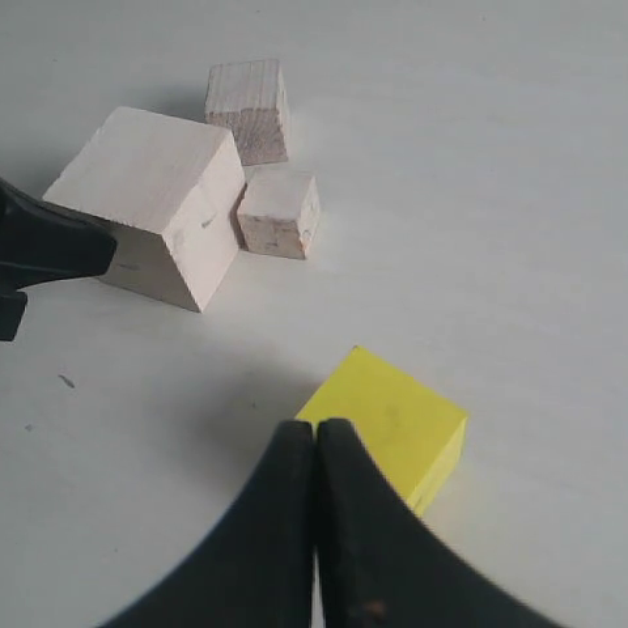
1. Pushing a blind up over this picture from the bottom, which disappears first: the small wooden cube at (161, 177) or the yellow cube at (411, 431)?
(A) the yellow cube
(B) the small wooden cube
(A) the yellow cube
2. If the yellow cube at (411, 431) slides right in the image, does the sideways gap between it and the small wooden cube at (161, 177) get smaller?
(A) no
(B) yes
(A) no
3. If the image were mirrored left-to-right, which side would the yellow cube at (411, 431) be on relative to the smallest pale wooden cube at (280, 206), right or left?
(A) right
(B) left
(B) left
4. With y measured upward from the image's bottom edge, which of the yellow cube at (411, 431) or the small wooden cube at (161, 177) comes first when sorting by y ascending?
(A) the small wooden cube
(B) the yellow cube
(B) the yellow cube
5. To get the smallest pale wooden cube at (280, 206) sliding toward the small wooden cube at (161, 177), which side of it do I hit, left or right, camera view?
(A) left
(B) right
(B) right
